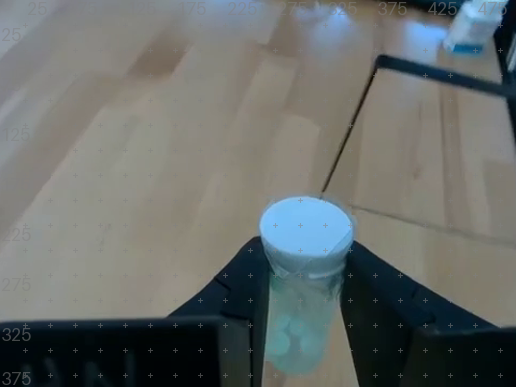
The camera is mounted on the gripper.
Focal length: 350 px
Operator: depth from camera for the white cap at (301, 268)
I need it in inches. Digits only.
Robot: 3.5
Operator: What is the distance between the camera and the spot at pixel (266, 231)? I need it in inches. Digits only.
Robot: 3.7
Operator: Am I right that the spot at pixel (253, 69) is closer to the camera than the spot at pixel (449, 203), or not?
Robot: no
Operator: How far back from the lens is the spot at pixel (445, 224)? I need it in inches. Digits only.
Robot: 13.1
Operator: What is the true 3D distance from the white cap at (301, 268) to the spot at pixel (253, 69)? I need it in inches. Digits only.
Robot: 15.5
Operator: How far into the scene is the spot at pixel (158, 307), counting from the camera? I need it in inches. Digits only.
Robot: 10.9
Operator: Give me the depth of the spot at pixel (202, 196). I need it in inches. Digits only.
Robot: 13.2
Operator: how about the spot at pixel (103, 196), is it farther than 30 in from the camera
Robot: no
